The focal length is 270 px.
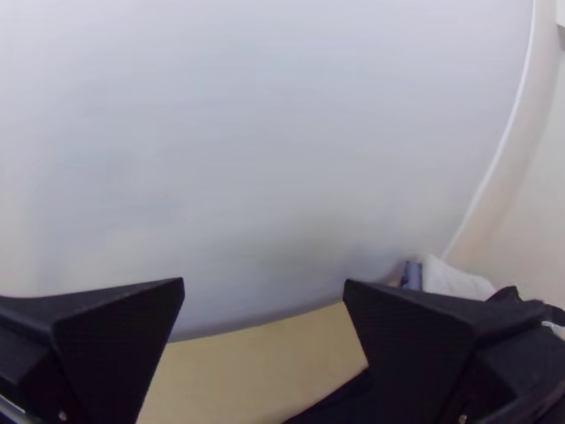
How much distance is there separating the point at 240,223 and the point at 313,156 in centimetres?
16.2

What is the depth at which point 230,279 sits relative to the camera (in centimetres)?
51.2

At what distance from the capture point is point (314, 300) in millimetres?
700

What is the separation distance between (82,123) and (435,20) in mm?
608

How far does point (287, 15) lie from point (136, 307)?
0.351 m

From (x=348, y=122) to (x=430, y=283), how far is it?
0.409 m

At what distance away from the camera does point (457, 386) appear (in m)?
0.043

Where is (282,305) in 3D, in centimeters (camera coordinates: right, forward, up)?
(0.3, 64.7, -23.1)

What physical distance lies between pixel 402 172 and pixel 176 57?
50.2 cm

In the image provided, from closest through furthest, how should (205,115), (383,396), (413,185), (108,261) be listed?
(383,396) < (205,115) < (108,261) < (413,185)

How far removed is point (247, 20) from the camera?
10.33 inches

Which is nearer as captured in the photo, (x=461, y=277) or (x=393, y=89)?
(x=393, y=89)

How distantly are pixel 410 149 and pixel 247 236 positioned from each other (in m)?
0.389

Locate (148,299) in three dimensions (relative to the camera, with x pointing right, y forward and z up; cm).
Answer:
(-4.1, 7.4, -2.7)

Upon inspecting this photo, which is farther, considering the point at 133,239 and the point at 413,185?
the point at 413,185

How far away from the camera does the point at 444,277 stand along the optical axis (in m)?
0.587

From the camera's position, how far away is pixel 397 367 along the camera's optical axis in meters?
0.067

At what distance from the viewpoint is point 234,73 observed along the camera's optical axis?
0.978ft

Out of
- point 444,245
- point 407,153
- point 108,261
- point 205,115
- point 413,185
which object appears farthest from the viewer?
point 444,245

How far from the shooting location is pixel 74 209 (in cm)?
29.4

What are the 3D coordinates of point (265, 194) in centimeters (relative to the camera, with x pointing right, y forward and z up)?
(-2.7, 43.4, 2.8)

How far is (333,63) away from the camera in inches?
13.55
